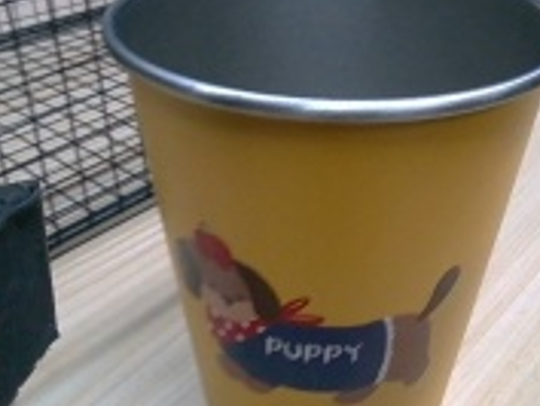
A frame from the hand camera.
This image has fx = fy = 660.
sensor-to-spot at 199,404 distance	0.189 m
d(the spot at 199,404, the spot at 379,364)	0.077 m
the spot at 282,209 depth from viewpoint	0.105 m
range to the spot at 41,276	0.089 m
the spot at 379,364 vs the spot at 166,337 closest	the spot at 379,364
viewer distance to the spot at 175,380	0.197 m
range the spot at 175,380 to the spot at 282,209	0.108 m
the spot at 358,44 observed depth	0.166 m
